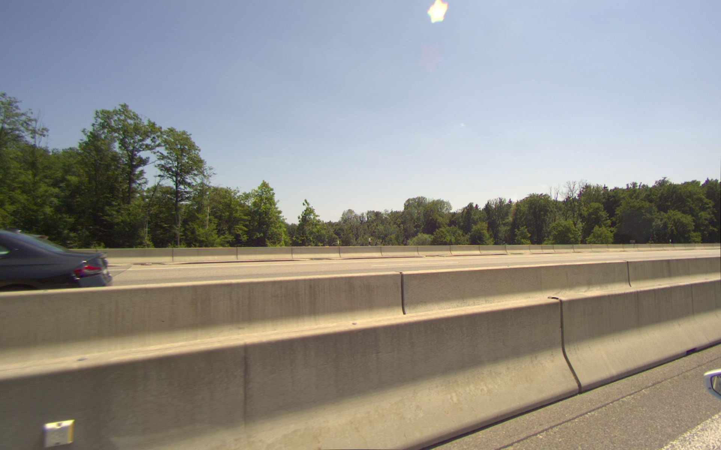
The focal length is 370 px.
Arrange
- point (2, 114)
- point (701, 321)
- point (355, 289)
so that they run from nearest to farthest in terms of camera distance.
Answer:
point (355, 289) → point (701, 321) → point (2, 114)

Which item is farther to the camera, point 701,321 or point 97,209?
point 97,209

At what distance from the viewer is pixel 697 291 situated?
5.33 meters

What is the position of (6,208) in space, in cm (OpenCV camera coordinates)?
(-3962, -209, 4103)

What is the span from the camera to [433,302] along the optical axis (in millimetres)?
5290

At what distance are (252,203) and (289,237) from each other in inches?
427

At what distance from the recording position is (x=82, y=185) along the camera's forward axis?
170 feet

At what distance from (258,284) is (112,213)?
50536 millimetres

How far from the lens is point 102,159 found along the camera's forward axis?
50435mm

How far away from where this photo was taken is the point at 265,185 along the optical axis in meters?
59.3

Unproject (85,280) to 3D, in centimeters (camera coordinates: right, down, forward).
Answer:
(-375, 68, 500)

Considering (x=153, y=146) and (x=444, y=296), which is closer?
(x=444, y=296)

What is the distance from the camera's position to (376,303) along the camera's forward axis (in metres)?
4.80

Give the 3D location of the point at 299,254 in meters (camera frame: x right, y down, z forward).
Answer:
(-4.25, 1.70, 24.73)

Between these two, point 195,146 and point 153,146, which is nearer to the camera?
point 153,146

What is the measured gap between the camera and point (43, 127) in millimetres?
46918

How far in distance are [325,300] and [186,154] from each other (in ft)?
182

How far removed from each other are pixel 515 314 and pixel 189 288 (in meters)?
3.12

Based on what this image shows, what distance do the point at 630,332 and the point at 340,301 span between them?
3412 millimetres

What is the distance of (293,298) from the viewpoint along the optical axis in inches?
167

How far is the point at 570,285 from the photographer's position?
704 centimetres

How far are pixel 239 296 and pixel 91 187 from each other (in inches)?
2287

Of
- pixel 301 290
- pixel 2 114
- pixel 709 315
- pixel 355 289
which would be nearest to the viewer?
pixel 301 290
